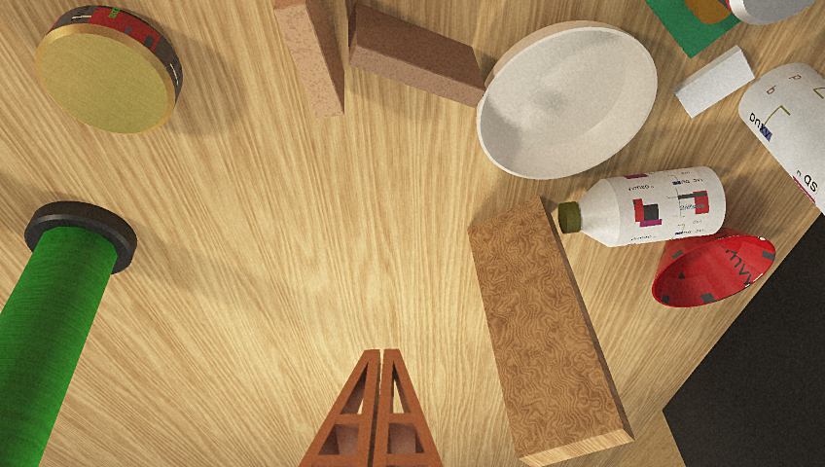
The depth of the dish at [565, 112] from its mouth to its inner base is 2.9 centimetres.
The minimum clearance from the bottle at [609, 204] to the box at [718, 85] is 5.2 centimetres.
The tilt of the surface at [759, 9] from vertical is 90 deg.
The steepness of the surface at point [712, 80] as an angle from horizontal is 0 deg.
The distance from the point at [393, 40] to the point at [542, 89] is 14.3 centimetres.
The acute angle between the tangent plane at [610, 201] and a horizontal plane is 73 deg.
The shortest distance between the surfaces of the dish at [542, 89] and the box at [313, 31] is 10.2 centimetres.
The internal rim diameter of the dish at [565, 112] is 13.5 centimetres.
